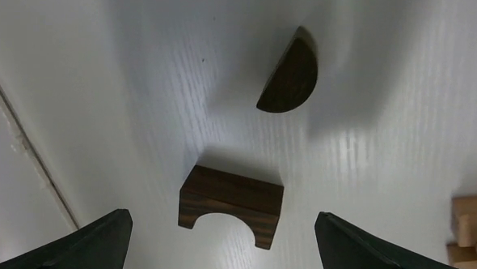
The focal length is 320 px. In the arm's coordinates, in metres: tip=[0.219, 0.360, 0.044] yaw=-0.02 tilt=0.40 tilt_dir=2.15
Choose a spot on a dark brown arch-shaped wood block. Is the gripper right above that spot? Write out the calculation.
Dark brown arch-shaped wood block: pixel (210, 191)
Spot straight below the gripper: (242, 160)
Error right in the image ≈ -0.015 m
Error up in the image ≈ -0.012 m
Image right, in the arm's axes = (cos(yaw), sin(yaw)) = (cos(-0.02), sin(-0.02)) = (1.000, -0.020)
Image up, in the arm's axes = (-sin(yaw), cos(yaw)) = (0.020, 1.000)
Move = error right × image right + error up × image up = -0.015 × (1.000, -0.020) + (-0.012) × (0.020, 1.000) = (-0.015, -0.012) m
Target = tip + move = (0.219, 0.360) + (-0.015, -0.012) = (0.204, 0.348) m
Distance to move = √((-0.015)² + (-0.012)²) = 0.019 m
Lined up (within 0.02 m)? 0.019 < 0.02, so yes
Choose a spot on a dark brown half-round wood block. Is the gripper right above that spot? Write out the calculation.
Dark brown half-round wood block: pixel (291, 83)
Spot straight below the gripper: (242, 160)
Error right in the image ≈ 0.026 m
Error up in the image ≈ 0.058 m
Image right, in the arm's axes = (cos(yaw), sin(yaw)) = (cos(-0.02), sin(-0.02)) = (1.000, -0.020)
Image up, in the arm's axes = (-sin(yaw), cos(yaw)) = (0.020, 1.000)
Move = error right × image right + error up × image up = 0.026 × (1.000, -0.020) + 0.058 × (0.020, 1.000) = (0.027, 0.057) m
Target = tip + move = (0.219, 0.360) + (0.027, 0.057) = (0.246, 0.417) m
Distance to move = √(0.027² + 0.057²) = 0.063 m
Lined up (within 0.02 m)? 0.063 ≥ 0.02, so no
